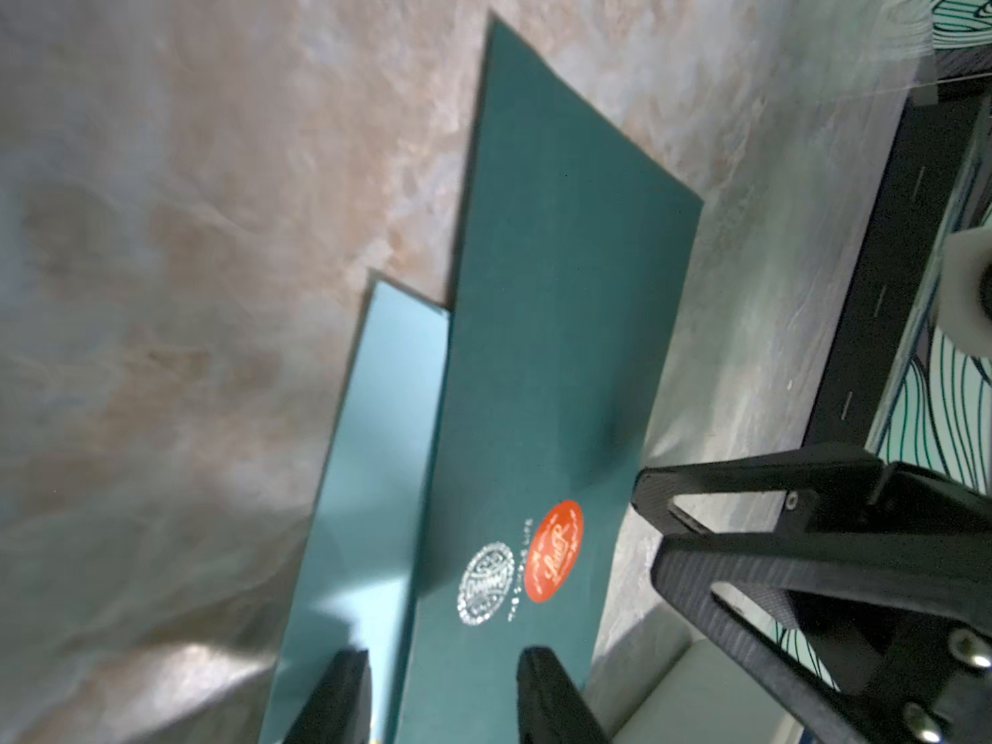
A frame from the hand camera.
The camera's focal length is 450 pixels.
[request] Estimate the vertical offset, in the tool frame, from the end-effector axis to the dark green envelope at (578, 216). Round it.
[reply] Go 8 centimetres up.
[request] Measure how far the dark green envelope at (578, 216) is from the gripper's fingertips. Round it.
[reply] Around 10 centimetres, I'd say.
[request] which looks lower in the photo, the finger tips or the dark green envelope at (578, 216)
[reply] In the photo, the finger tips appear lower than the dark green envelope at (578, 216).
